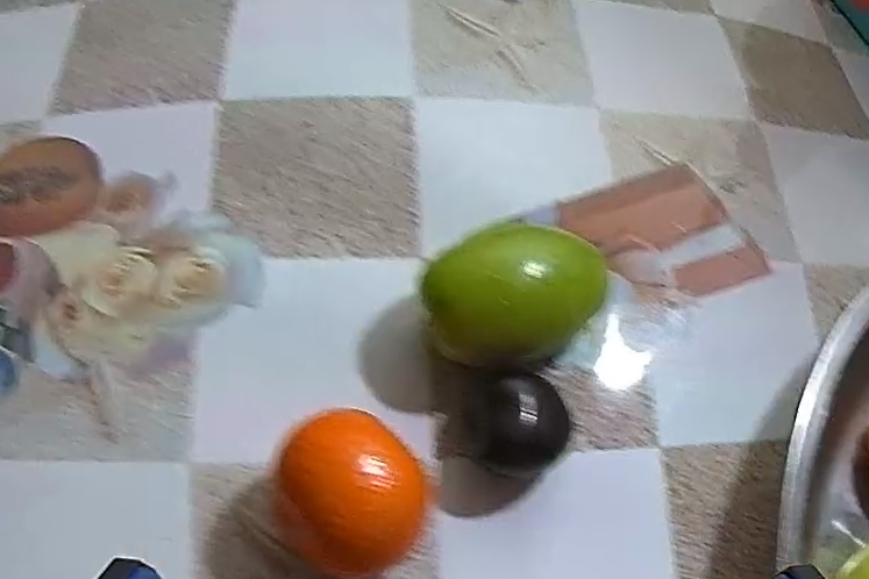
Question: If the photo were flipped upside down, which of the green fruit located at x=512, y=290 or the orange located at x=350, y=484 would end up nearer the top edge?
Answer: the orange

Question: To slide the green fruit located at x=512, y=290 away from the orange located at x=350, y=484, which way do I push it, right or left, from the camera's view?
Answer: right

Question: Reading the image line by line, starting at the top like a page of text, which of the orange located at x=350, y=484 or the green fruit located at x=512, y=290 comes earlier?
Answer: the green fruit

Question: Counting objects from the left edge of the photo, would the green fruit located at x=512, y=290 be counted before the orange located at x=350, y=484?
Answer: no

